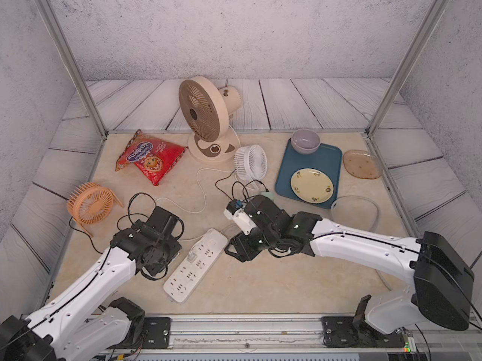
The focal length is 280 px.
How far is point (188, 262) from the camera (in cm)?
84.7
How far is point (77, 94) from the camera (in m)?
1.08
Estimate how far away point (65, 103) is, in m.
0.99
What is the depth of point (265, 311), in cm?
78.6
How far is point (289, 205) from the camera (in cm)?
102.3
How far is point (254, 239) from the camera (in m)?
0.69
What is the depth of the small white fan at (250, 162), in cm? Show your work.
Edge pixels: (235, 151), (266, 173)
True span ~ 14.1 cm
Apparent span = sqrt((266 - 235)**2 + (173 - 151)**2) = 38 px
Distance = focal length * true span / apparent span = 280 * 14.1 / 38 = 103.9 cm
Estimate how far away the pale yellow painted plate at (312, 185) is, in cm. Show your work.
Edge pixels: (290, 185), (333, 185)
True span ~ 15.6 cm
Apparent span = 333 - 290 = 43 px
Distance = focal length * true span / apparent span = 280 * 15.6 / 43 = 101.6 cm
